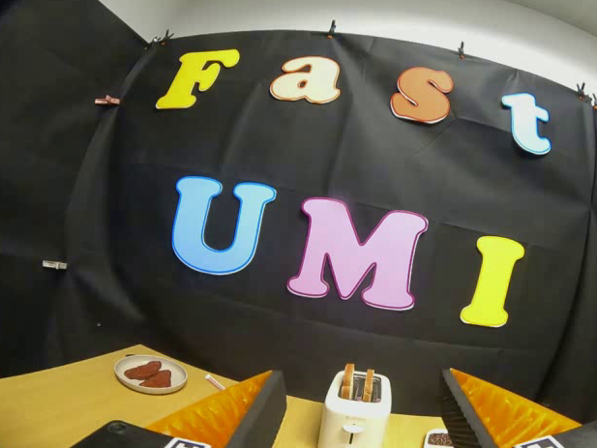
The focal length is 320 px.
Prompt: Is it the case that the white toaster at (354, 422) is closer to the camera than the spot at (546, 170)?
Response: yes

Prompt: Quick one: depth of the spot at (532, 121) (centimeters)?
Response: approximately 77.3 centimeters

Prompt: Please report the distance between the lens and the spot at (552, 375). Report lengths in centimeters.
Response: approximately 61.1 centimeters

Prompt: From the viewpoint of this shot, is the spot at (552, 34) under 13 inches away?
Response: no

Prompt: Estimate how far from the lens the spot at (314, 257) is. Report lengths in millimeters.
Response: approximately 818 millimeters

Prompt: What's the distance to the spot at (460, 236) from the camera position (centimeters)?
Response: approximately 75.7 centimeters

